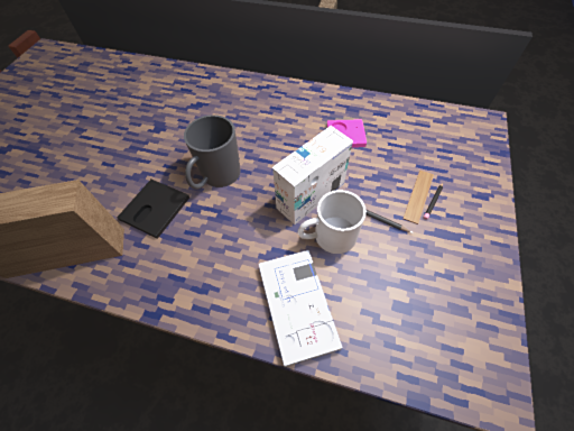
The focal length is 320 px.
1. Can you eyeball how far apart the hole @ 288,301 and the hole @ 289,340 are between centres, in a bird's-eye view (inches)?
2.4
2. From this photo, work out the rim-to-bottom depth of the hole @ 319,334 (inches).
0.2
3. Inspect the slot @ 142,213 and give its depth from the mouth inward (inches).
0.4
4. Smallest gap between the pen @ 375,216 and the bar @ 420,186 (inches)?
0.7
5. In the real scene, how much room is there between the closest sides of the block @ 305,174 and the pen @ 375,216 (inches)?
2.4
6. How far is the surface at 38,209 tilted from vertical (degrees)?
90
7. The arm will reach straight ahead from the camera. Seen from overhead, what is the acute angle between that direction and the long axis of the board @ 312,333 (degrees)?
13
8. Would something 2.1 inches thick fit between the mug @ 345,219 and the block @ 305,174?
nope
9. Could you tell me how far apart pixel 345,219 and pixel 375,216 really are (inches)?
2.2
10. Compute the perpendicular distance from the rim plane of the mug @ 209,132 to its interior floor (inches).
4.5
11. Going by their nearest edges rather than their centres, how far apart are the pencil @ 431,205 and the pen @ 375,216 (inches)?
1.7
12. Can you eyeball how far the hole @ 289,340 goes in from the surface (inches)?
0.2
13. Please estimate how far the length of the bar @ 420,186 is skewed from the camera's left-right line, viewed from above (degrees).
64
